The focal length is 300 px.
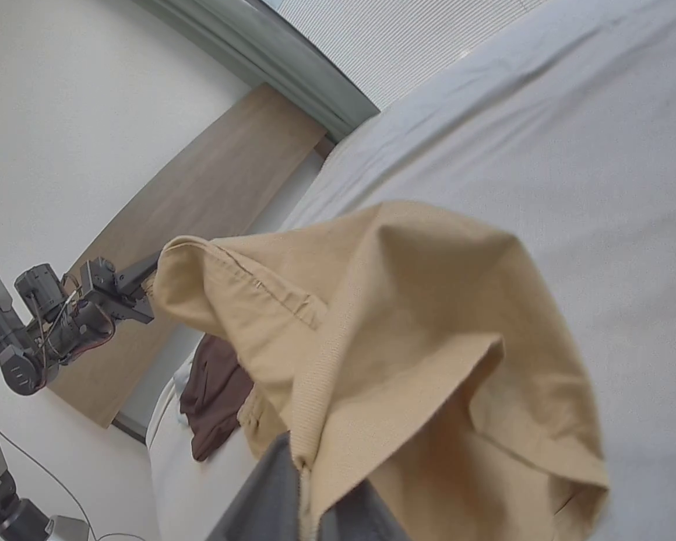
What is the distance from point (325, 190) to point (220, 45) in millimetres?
951

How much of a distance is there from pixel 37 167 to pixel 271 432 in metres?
1.220

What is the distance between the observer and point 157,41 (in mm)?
1064

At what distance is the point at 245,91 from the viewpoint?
4.267 ft

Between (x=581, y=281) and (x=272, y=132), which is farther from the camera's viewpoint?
(x=272, y=132)

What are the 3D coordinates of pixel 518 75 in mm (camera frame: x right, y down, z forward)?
(324, -339, 438)

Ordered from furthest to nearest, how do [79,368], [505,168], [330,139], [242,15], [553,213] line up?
[330,139] → [242,15] → [79,368] → [505,168] → [553,213]

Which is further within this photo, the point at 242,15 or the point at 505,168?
the point at 242,15

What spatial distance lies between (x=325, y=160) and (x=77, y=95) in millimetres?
1148

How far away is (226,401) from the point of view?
1.447ft

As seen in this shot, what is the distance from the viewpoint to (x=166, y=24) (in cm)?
110.0

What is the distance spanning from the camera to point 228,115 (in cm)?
114.3

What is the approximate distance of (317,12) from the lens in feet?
3.377

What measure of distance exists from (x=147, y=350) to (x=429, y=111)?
105.7cm

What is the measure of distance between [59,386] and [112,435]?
23.5 centimetres

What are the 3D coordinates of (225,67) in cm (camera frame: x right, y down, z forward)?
(-53.1, -100.4, 125.6)

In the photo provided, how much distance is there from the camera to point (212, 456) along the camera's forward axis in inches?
15.17

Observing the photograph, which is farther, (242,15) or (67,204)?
(242,15)

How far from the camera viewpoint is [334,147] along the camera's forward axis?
142.3 cm

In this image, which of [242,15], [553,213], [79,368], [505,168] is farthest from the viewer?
[242,15]

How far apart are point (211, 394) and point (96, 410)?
23.75 inches

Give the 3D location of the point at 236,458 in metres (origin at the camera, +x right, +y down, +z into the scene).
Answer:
(-0.129, 0.248, 0.343)

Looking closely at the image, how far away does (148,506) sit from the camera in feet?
2.431
